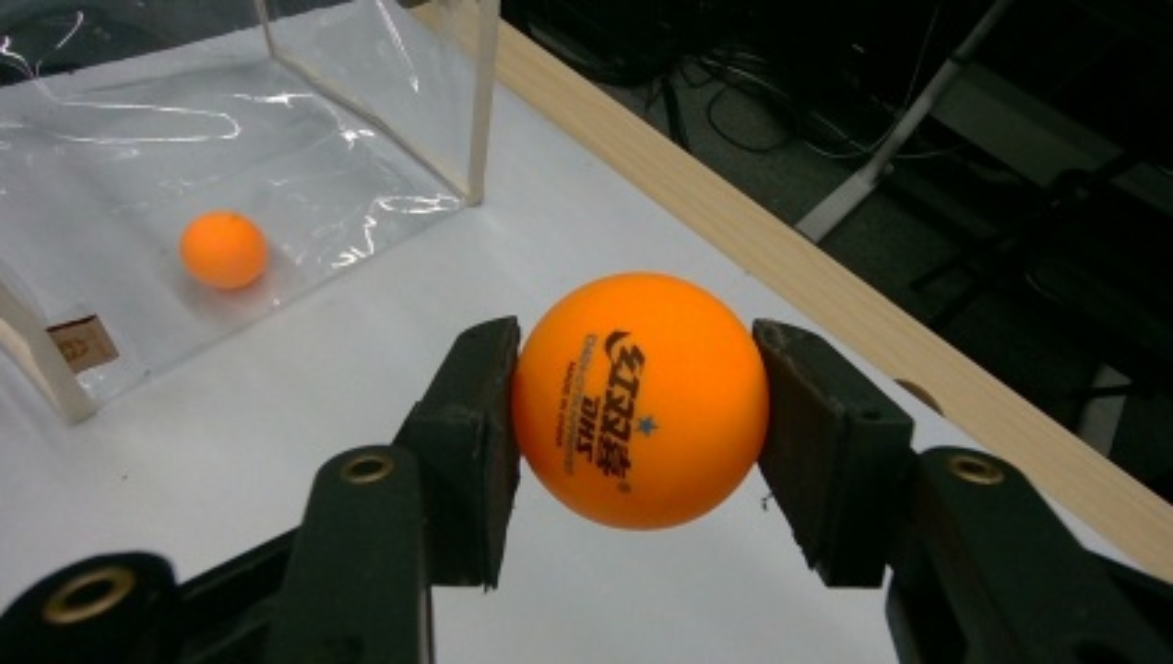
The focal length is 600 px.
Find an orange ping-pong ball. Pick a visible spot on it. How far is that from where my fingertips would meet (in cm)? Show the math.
Where the fingertips would meet: at (633, 366), depth ≈ 11.2 cm
Orange ping-pong ball: at (637, 399), depth ≈ 6.9 cm
Forward = object depth - fingertip depth = 6.9 - 11.2 = -4.3 cm
Right of the fingertips ≈ -0.3 cm
Down from the fingertips ≈ 0.1 cm
Straight-line distance = √(forward² + right² + down²) = √((-4.3)² + (-0.3)² + 0.1²) = 4.3 cm
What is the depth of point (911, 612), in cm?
6.4
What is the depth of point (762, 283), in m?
0.425
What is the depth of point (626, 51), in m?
1.627
